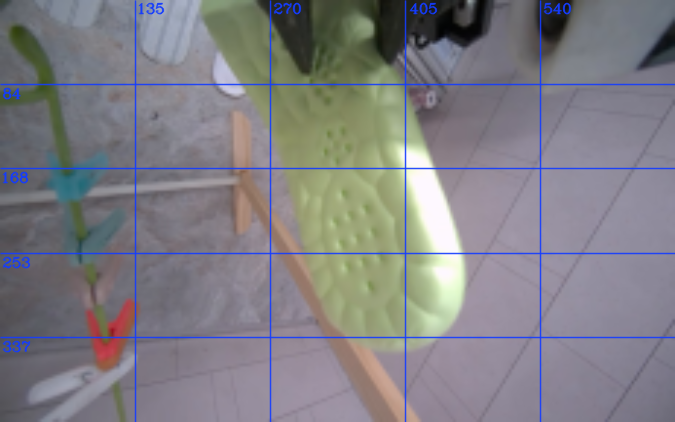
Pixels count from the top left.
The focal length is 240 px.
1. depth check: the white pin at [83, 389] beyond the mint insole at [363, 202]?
Yes.
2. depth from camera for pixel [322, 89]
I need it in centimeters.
9.0
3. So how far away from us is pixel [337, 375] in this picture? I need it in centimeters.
64.5
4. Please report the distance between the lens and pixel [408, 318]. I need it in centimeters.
7.5
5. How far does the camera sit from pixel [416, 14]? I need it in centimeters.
6.4
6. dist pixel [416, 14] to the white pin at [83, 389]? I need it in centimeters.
27.8
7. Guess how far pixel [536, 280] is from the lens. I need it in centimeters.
46.7
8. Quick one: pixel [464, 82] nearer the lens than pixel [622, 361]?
No.
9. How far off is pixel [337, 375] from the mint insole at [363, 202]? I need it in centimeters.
72.1
